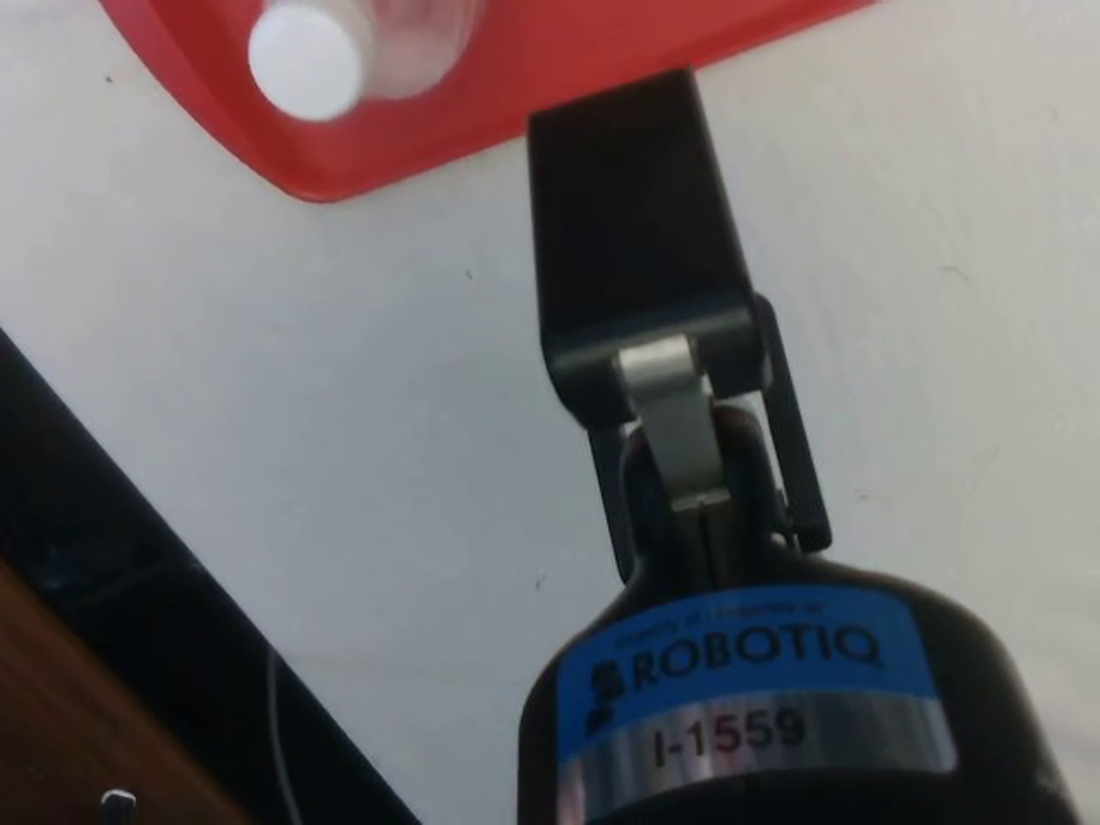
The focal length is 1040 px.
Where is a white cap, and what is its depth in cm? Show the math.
Pixel: (311, 47)
Edges: (250, 60), (372, 60)
Span in the image = 372 - 250 = 122 px
Actual span: about 3.2 cm
Depth = focal length * actual span / span in the image = 1040 * 3.2 / 122 = 27.3 cm
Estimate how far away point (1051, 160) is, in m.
0.51
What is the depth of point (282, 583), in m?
0.76
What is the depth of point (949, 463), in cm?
62.8
